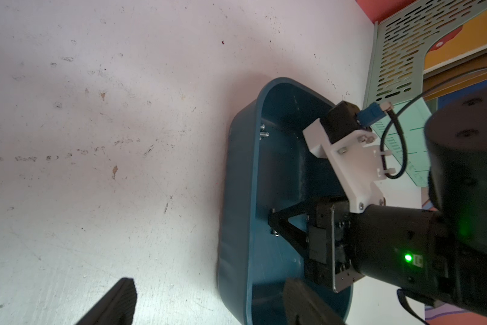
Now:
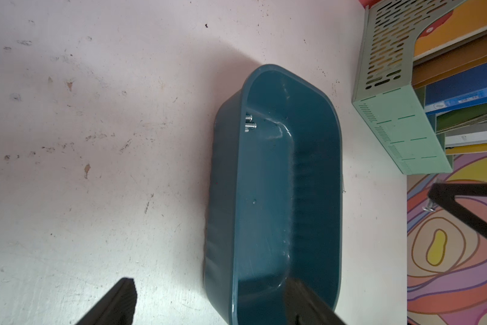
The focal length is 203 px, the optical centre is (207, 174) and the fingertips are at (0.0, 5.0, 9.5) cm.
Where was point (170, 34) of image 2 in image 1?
[191, 50]
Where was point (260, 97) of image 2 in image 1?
[273, 108]
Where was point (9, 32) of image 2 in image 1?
[55, 50]
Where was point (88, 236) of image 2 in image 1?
[113, 231]
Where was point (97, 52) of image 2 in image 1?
[127, 67]
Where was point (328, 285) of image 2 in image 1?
[339, 292]
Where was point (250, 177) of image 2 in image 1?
[262, 183]
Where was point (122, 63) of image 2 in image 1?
[148, 76]
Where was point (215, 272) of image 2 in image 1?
[230, 273]
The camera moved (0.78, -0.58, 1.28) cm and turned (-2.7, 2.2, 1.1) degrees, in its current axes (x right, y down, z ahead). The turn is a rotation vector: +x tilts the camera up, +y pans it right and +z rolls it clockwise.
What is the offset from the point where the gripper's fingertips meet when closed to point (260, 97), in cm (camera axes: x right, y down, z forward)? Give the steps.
Same point in image 1: (273, 108)
Lens distortion: small
With the camera's turn undone = (273, 108) rotated by (2.7, -2.2, -1.1) degrees = (264, 97)
Shift in x = 264 - 260 = 4 px, too small to triangulate
Depth by eye ≈ 23.3 cm
Right of the camera ≈ 6.1 cm
Down from the camera ≈ -8.3 cm
From the fingertips = (right, down, depth) - fingertips = (6.1, -8.3, 23.3) - (0.0, 5.0, 9.5) = (6.1, -13.3, 13.8) cm
Would closing now pinch that exact spot? no
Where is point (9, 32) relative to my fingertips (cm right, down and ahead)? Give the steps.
Same point in image 1: (55, 50)
Lens distortion: small
With the camera's turn undone = (55, 50) rotated by (2.7, -2.2, -1.1) degrees = (35, 36)
Shift in x = 35 - 9 = 26 px
Pixels from centre = 35 - 207 = -172 px
Depth = (focal length × move right - pixels from centre × move ahead) / shift = (203 × 0.78 - (-172) × 1.28) / 26 = (158.34 - (-220.16)) / 26 = 378.5 / 26 = 14.6 cm
Right of the camera ≈ -14.3 cm
Down from the camera ≈ -9.6 cm
From the fingertips = (right, down, depth) - fingertips = (-14.3, -9.6, 14.6) - (0.0, 5.0, 9.5) = (-14.3, -14.6, 5.1) cm
Would closing now pinch that exact spot? no
